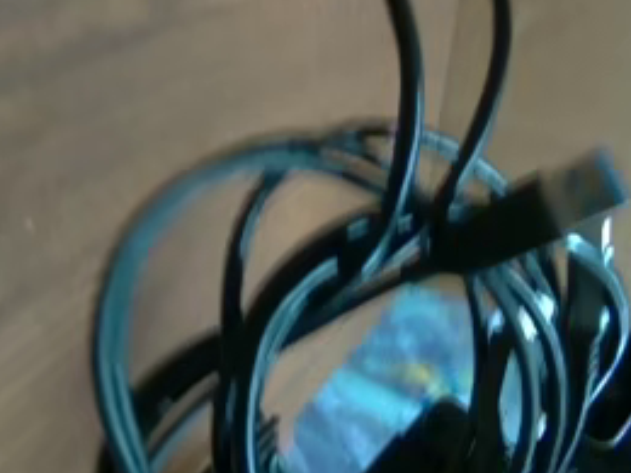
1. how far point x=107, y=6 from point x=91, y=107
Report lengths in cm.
4.1
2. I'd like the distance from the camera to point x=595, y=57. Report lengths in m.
0.786
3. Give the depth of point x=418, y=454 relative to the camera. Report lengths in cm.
28.5
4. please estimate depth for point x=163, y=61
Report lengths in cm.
36.8
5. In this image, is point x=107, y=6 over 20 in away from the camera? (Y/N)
N.
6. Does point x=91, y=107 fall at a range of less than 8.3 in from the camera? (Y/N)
N.
